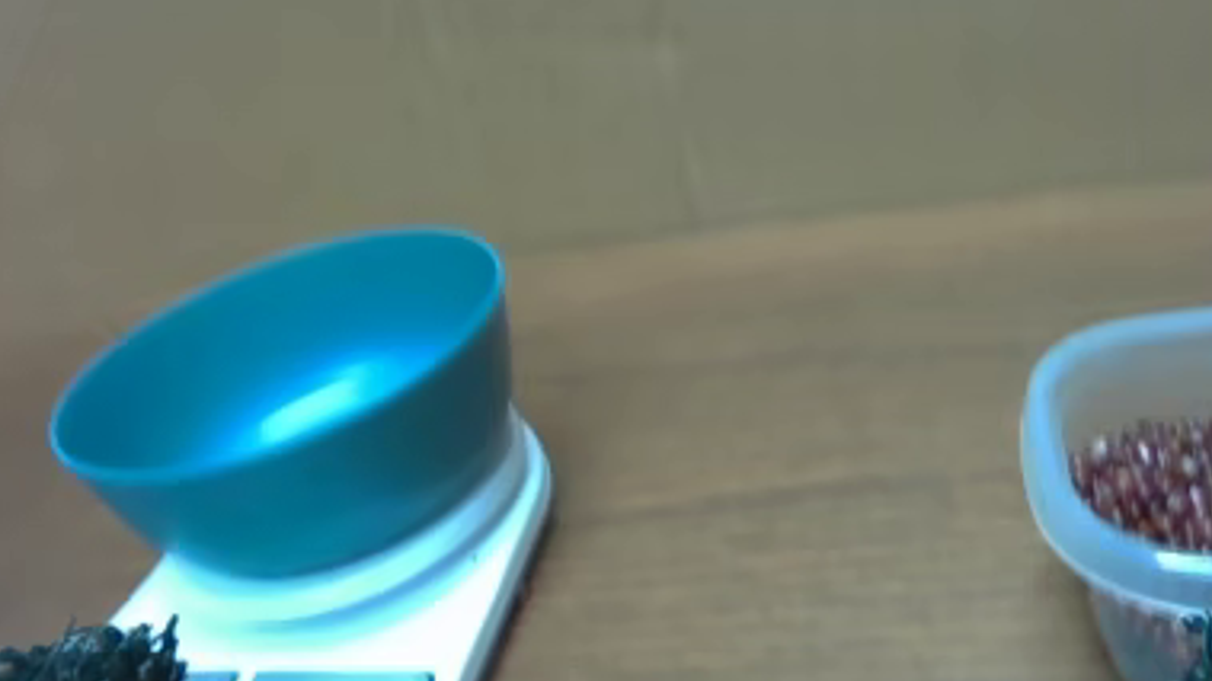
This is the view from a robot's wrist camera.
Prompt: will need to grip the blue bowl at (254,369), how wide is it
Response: Roughly 139 mm.

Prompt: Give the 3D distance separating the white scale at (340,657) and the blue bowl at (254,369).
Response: Roughly 152 mm.

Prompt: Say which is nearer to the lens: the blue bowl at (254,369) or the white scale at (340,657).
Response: The white scale.

